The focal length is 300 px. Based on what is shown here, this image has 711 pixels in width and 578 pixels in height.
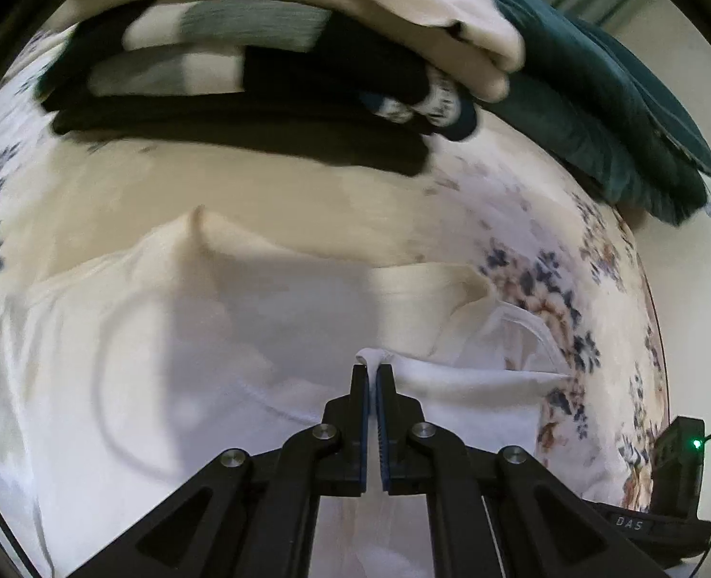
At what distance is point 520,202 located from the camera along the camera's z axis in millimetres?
283

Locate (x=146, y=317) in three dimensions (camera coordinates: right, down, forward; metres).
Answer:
(-0.108, 0.014, 0.122)

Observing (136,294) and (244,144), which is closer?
(136,294)

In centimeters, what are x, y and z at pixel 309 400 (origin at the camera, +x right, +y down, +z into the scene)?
(-2.3, 5.6, 13.8)

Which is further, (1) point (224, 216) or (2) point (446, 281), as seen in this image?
(2) point (446, 281)

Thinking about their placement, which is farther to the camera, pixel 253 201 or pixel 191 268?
pixel 253 201

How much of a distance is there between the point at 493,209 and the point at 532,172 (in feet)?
0.507

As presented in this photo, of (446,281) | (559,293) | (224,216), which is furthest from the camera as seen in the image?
(559,293)

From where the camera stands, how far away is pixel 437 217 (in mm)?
220

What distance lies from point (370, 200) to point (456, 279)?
0.265 ft

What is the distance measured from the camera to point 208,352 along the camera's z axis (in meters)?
0.130

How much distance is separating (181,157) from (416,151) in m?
0.193

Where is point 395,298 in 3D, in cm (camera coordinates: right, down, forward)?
(2.4, 0.6, 17.4)

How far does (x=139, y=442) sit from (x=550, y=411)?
0.298 m

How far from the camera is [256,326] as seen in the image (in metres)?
0.145

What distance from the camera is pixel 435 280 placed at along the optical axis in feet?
0.595

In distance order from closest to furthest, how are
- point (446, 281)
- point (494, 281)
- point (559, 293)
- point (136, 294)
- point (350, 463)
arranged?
point (350, 463) < point (136, 294) < point (446, 281) < point (494, 281) < point (559, 293)

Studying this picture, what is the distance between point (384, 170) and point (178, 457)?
0.760 feet

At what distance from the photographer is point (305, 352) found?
0.148m

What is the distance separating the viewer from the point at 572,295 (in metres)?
0.270

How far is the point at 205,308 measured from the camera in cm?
13.6

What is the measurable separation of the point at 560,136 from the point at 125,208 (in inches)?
21.51

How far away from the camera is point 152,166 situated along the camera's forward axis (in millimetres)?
147
